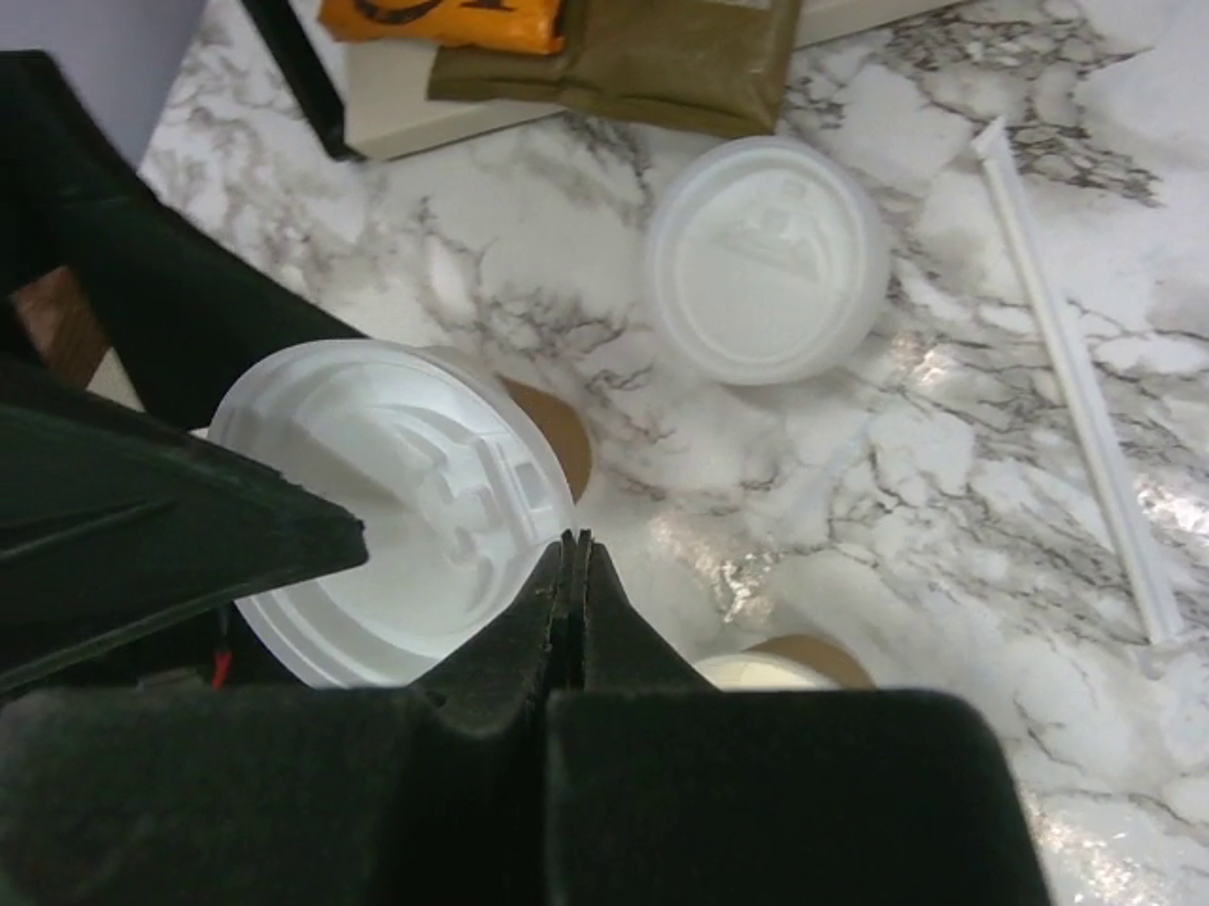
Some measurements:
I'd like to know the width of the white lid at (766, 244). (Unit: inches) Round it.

4 in.

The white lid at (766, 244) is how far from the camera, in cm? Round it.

28 cm.

